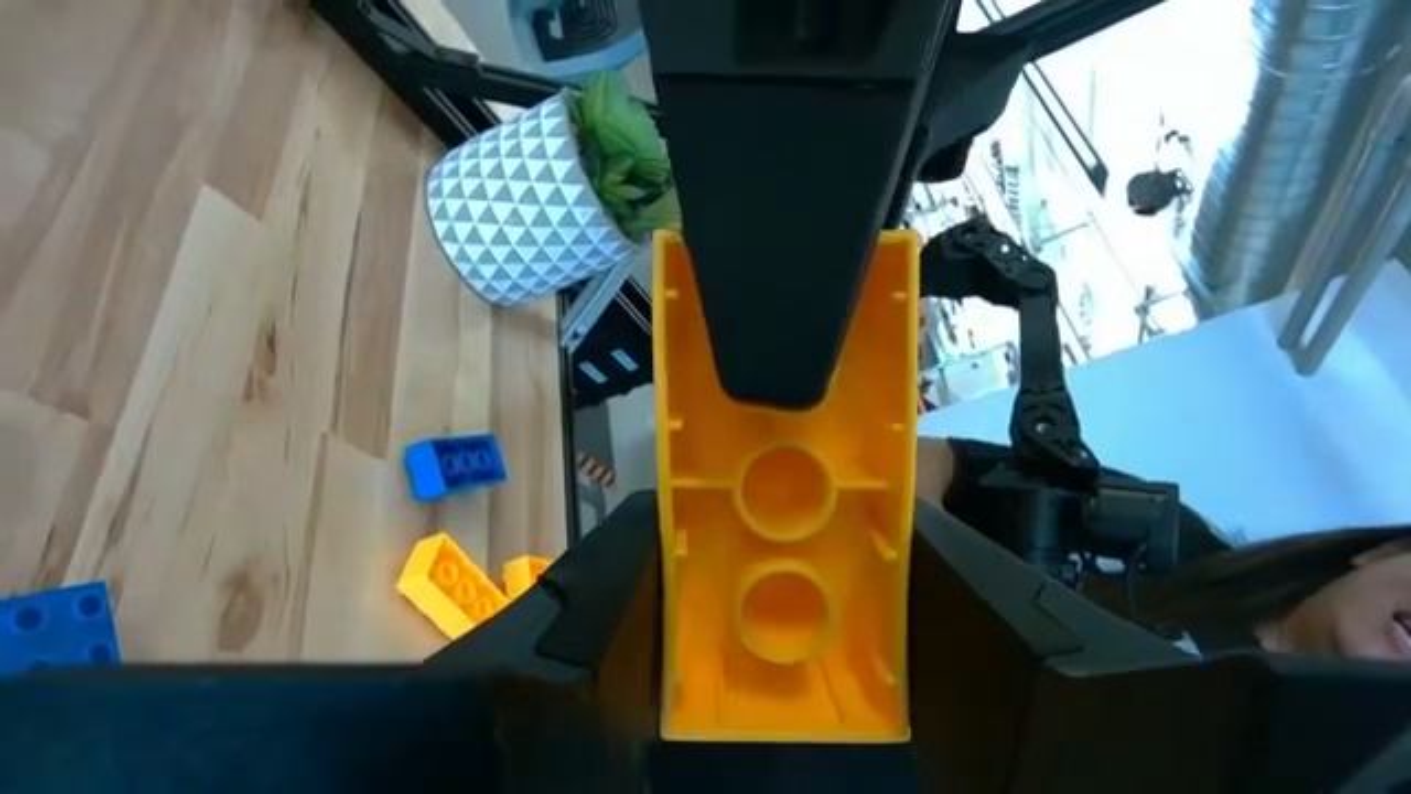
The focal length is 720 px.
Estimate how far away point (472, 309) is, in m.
0.536
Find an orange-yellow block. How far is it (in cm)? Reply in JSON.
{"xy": [785, 497], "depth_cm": 9.3}
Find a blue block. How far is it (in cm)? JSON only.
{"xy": [457, 462], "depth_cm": 42.2}
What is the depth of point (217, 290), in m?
0.335
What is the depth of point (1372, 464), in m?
2.942
